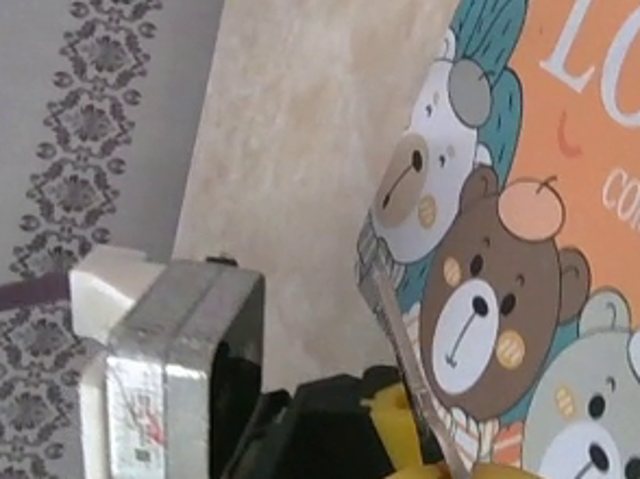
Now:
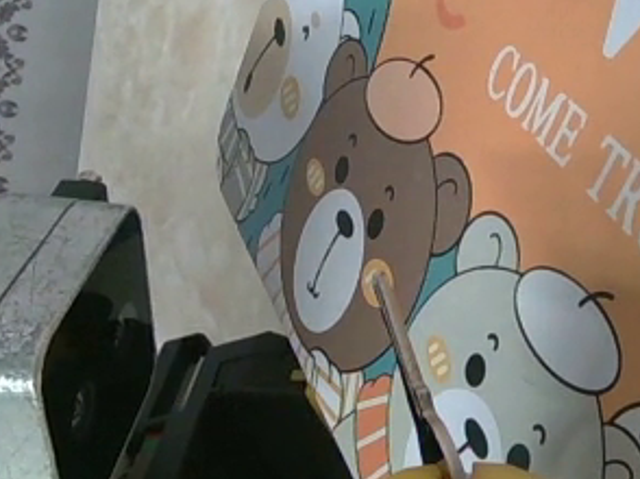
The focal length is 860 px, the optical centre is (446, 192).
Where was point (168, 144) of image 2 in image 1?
[277, 205]
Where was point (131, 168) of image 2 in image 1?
[235, 227]
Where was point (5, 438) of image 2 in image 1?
moved
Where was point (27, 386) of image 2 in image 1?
moved
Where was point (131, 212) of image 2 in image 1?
moved
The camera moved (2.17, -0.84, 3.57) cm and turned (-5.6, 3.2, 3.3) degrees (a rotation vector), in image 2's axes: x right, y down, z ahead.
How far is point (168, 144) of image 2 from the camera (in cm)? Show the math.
Same point in image 1: (277, 205)
Lens distortion: small
With the camera's turn undone = (277, 205) rotated by (5.6, -3.2, -3.3) degrees = (225, 132)
Parallax in x = 225 - 168 = 57 px
Pixels from centre = 225 - 446 = -221 px
Depth = (focal length * move right - pixels from centre * move ahead) / parallax = (860 * 2.17 - (-221) * 3.57) / 57 = (1866.2 - (-788.97)) / 57 = 2655.17 / 57 = 46.6 cm
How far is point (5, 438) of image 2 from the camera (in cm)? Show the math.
Same point in image 1: it moved, so can't triangulate
Depth: about 12.3 cm
